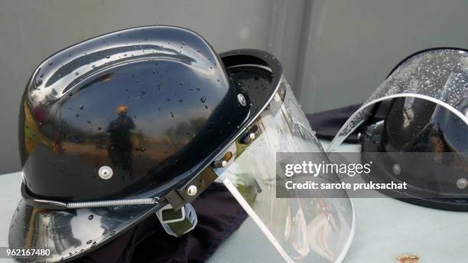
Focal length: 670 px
Estimate the helmet strap bracket seen at (190,187)'s real width, not how big it looks in the image. I need it in centimeters. Leave out the unit.
2.0

How wide must the gripper open to fit around the coiled metal spring (centimeters)? Leave out the unit.
0.6

